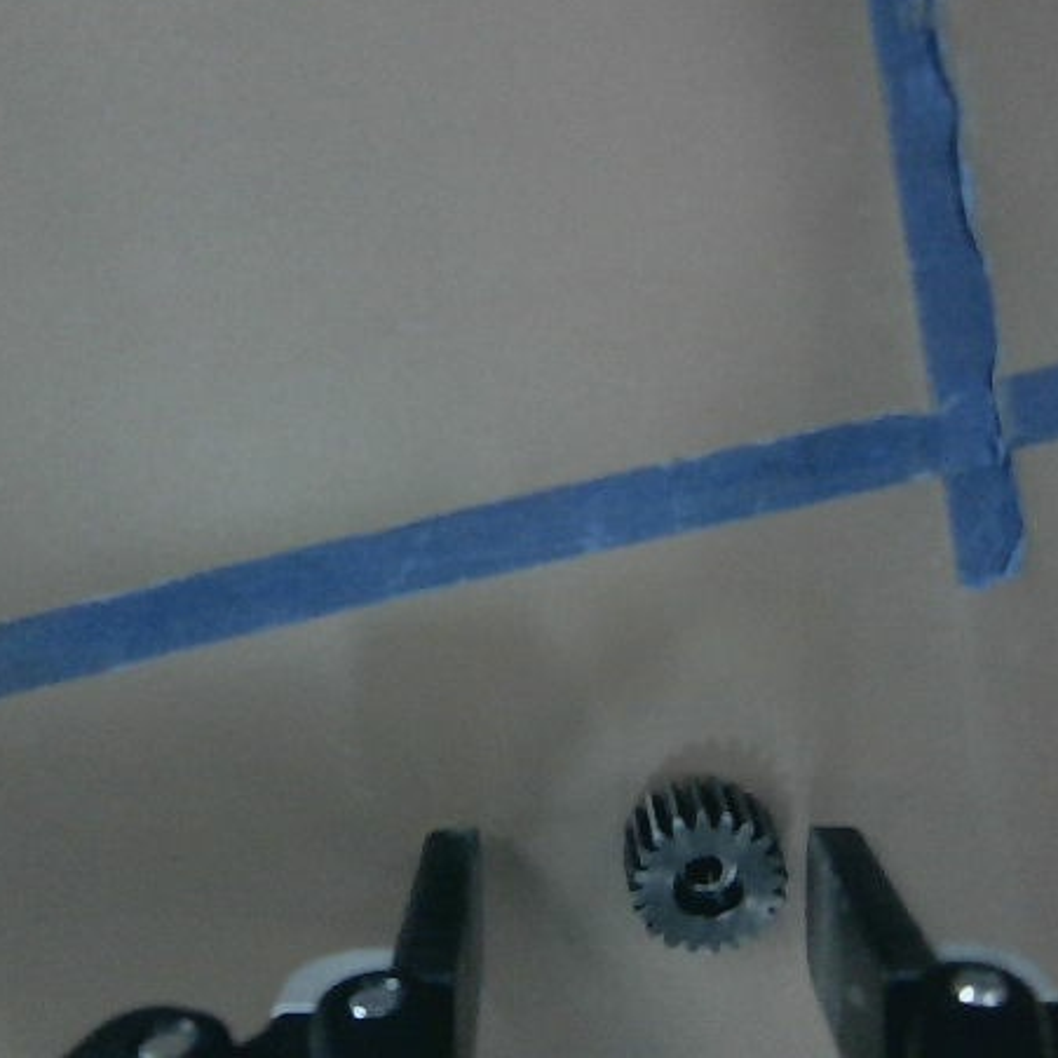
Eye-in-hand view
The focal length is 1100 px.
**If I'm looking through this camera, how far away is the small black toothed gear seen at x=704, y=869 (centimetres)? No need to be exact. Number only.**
17

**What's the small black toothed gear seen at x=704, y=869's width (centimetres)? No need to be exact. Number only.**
2

